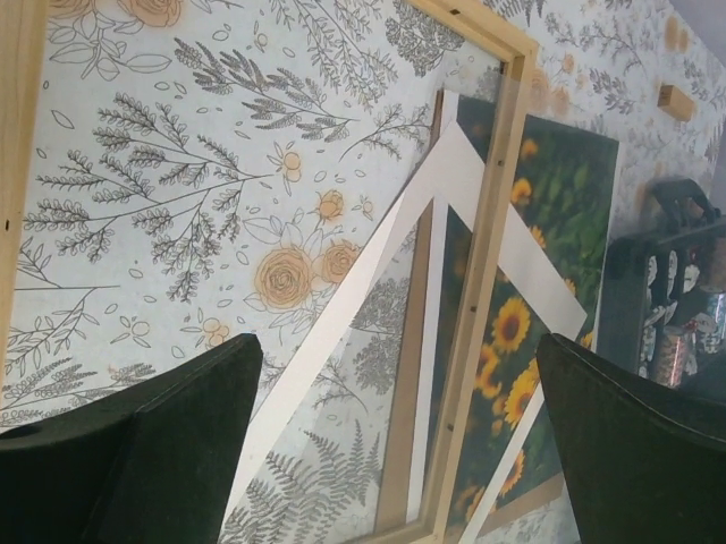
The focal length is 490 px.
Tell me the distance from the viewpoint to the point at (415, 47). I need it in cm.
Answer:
33.9cm.
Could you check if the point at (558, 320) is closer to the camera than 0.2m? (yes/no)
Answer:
No.
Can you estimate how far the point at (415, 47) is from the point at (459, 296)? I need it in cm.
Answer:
19.5cm.
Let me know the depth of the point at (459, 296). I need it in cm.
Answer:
40.6cm.
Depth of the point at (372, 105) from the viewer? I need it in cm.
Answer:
32.6cm.
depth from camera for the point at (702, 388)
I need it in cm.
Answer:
66.6cm.
